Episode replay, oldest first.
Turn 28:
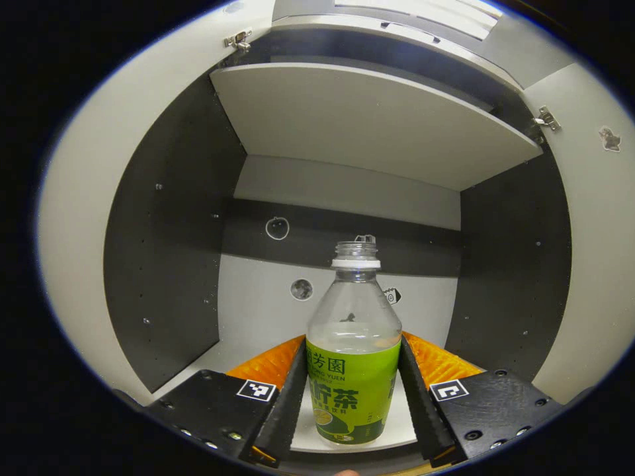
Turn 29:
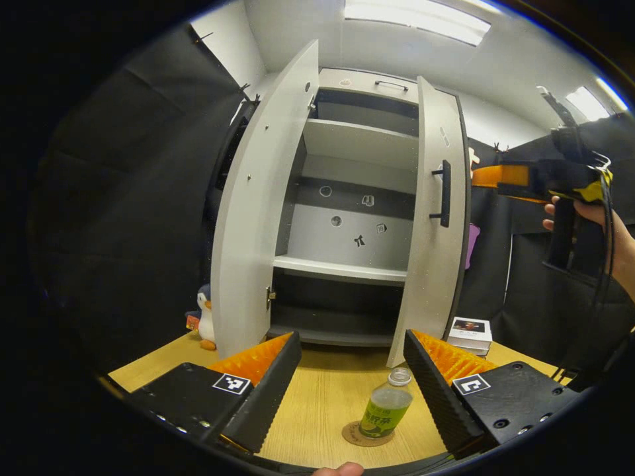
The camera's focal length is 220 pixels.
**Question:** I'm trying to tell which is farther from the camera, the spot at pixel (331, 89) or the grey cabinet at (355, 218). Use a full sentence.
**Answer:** In this photo, of the spot at pixel (331, 89) and the grey cabinet at (355, 218), the more distant one is the grey cabinet at (355, 218).

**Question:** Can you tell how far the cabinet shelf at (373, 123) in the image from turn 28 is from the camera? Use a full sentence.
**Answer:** Along the camera's viewing axis, the cabinet shelf at (373, 123) in the image from turn 28 is 0.249 meters out.

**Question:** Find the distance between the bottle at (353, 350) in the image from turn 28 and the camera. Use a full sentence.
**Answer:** The camera is separated from the bottle at (353, 350) in the image from turn 28 by 0.099 meters.

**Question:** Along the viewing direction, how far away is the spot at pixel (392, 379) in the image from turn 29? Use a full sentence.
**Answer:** The spot at pixel (392, 379) in the image from turn 29 is at a depth of 0.198 meters.

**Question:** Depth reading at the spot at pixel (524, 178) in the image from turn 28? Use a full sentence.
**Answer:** From where the picture was taken, the spot at pixel (524, 178) in the image from turn 28 is about 0.199 meters away.

